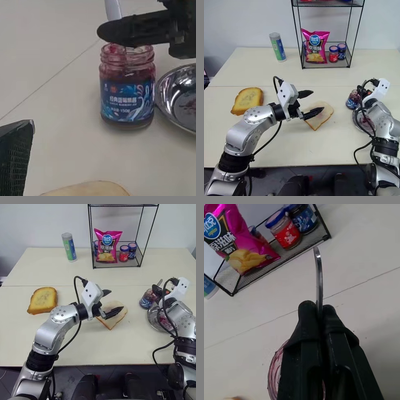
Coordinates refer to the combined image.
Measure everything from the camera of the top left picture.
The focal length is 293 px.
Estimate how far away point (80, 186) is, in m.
0.241
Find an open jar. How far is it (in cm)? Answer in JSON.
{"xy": [127, 85], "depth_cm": 27.7}
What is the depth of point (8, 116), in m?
0.344
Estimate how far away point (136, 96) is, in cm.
28.4
